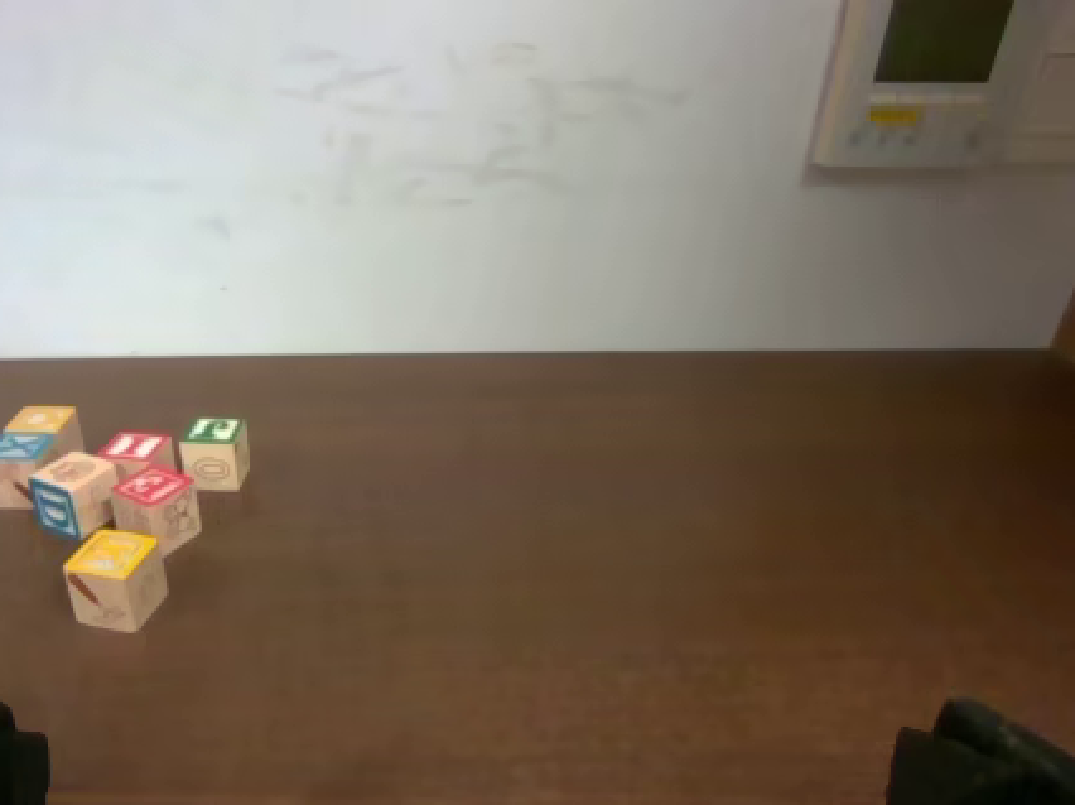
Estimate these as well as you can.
Tell me the distance from the camera to the yellow-faced cube located at (114, 569). In metres, please. Format: JSON
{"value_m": 0.349}
For a 0.017 meters opening, is the yellow-faced cube located at (114, 569) narrow enough? Format: JSON
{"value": false}
